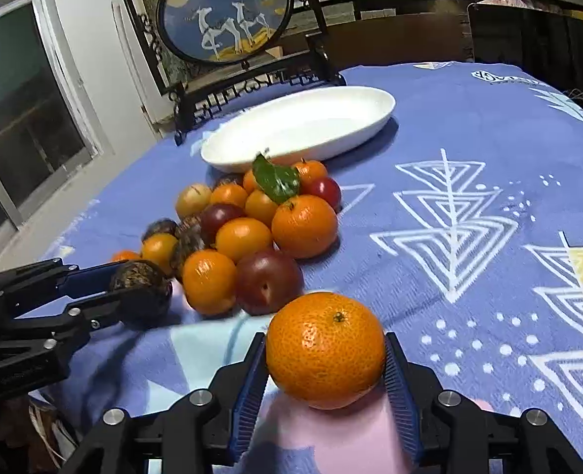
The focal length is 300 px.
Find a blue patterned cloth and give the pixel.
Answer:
[473, 174]

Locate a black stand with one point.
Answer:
[226,11]

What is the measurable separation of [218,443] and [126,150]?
167.8 centimetres

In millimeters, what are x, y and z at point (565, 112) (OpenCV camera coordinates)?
(369, -188, 265)

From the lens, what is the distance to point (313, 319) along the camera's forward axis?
0.102m

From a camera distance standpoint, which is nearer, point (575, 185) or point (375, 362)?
point (375, 362)

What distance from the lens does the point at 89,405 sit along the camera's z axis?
0.139 meters

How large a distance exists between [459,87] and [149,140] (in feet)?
5.108

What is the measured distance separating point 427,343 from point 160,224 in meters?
0.259

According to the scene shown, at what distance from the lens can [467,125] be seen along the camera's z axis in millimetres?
305

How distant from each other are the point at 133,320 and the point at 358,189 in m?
0.206

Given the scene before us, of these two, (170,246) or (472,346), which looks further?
(170,246)

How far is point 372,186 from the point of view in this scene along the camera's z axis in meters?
0.258

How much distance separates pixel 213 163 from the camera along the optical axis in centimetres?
32.5

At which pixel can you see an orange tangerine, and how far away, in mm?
(325,352), 93 mm

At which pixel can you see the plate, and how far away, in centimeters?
(300,129), 41.6 centimeters

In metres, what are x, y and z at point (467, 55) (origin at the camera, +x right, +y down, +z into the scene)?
(0.702, -0.790, 0.958)

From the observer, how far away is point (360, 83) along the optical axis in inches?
23.23

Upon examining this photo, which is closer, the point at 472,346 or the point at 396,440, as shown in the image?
the point at 396,440

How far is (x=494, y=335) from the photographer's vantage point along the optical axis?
0.118 metres

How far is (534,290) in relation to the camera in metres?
0.127
